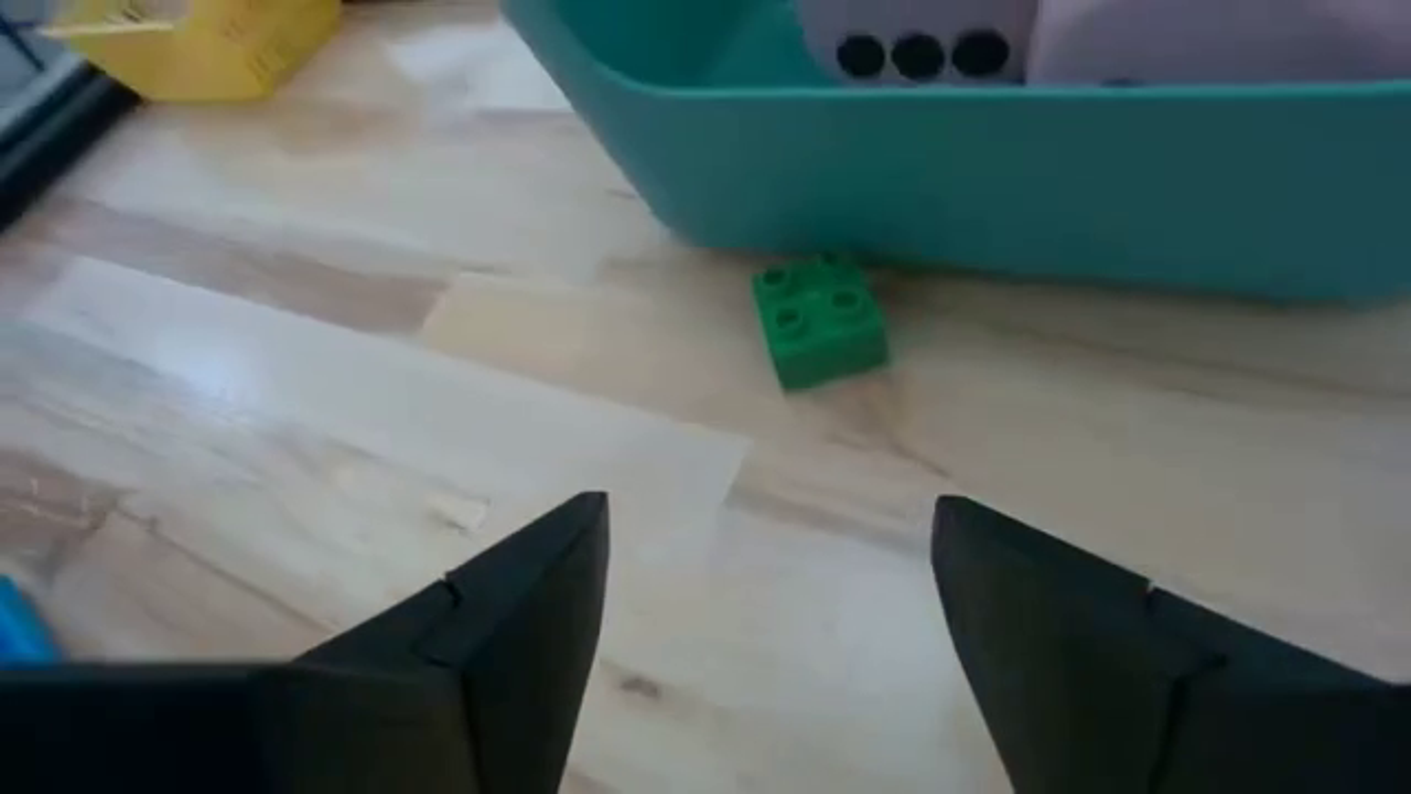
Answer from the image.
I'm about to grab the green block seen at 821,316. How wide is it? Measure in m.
0.031 m

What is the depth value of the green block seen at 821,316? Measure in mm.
198 mm

